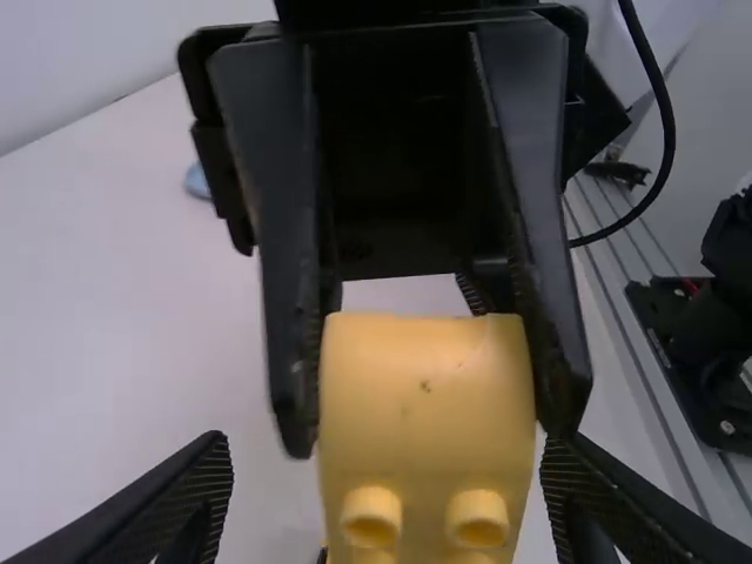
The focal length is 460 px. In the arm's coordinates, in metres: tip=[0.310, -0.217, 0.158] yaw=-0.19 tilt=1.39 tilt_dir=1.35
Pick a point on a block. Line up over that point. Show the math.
Block: at (425, 407)
Spot straight below the gripper: (388, 452)
Offset right in the image ≈ 0.000 m
Offset up in the image ≈ -0.013 m, after correcting for the viewing angle (in raw pixels, the point is above the landing spot)
Image right, in the arm's axes = (cos(yaw), sin(yaw)) = (cos(-0.19), sin(-0.19)) = (0.982, -0.189)
Image up, in the arm's axes = (-sin(yaw), cos(yaw)) = (0.189, 0.982)
Move = offset right * image right + offset up * image up = 0.000 * (0.982, -0.189) + (-0.013) * (0.189, 0.982) = (-0.002, -0.013) m
Goal = tip + move = (0.310, -0.217) + (-0.002, -0.013) = (0.308, -0.230) m
Distance to move = sqrt((-0.002)^2 + (-0.013)^2) = 0.013 m
Lined up before moving (within 0.02 m)? 0.013 < 0.02, so yes
